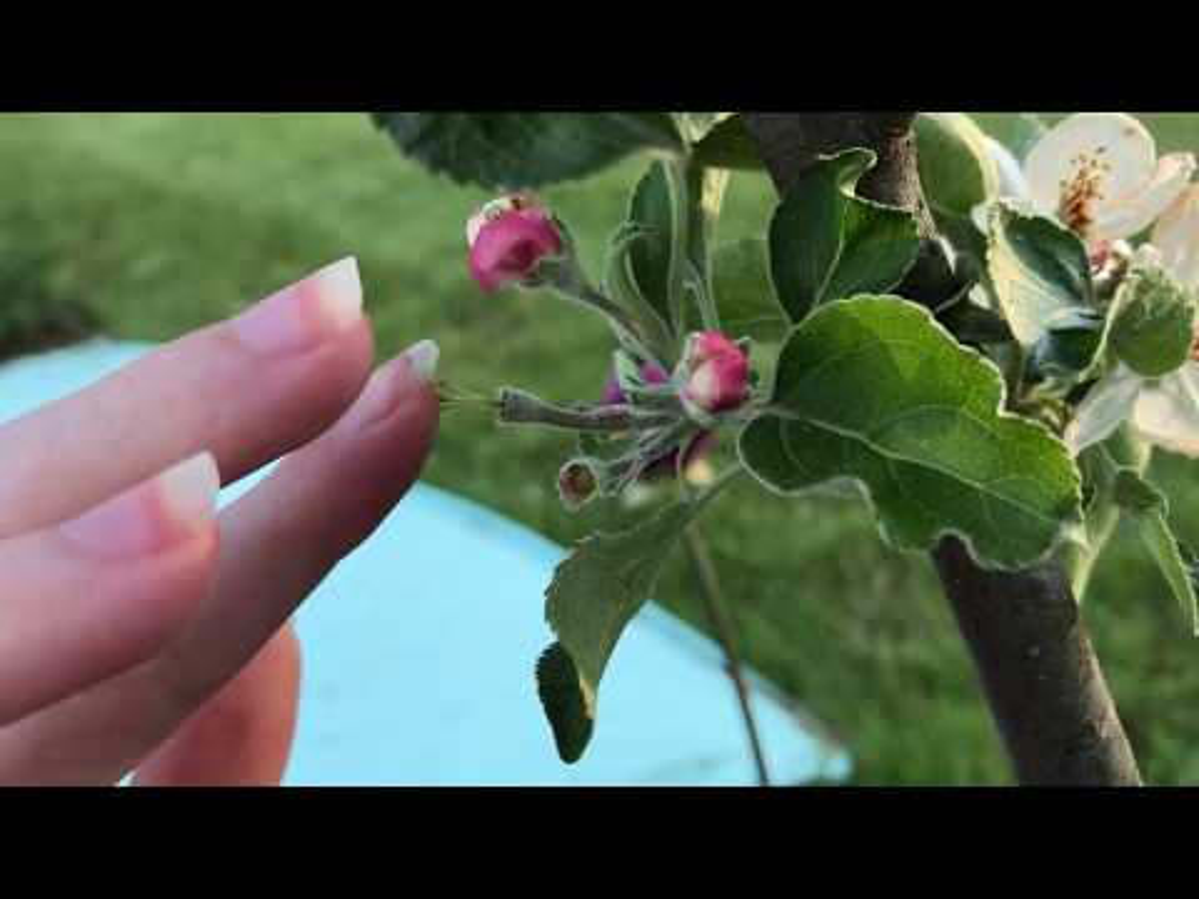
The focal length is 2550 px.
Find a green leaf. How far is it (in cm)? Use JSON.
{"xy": [912, 435], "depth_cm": 31.6}
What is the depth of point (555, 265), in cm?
34.8
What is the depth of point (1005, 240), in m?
0.352
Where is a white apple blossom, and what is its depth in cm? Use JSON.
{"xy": [1097, 176], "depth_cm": 38.5}
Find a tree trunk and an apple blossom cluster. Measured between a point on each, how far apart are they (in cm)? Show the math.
Tree trunk: pixel (985, 603), depth ≈ 36.7 cm
Apple blossom cluster: pixel (638, 373), depth ≈ 36.1 cm
Difference in the image plane ≈ 6.0 cm
Depth difference = 36.7 - 36.1 = 0.6 cm
Straight-line distance = sqrt(difference in the image plane^2 + depth difference^2) = sqrt(6.0^2 + 0.6^2) = 6.0 cm
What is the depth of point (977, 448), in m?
0.313
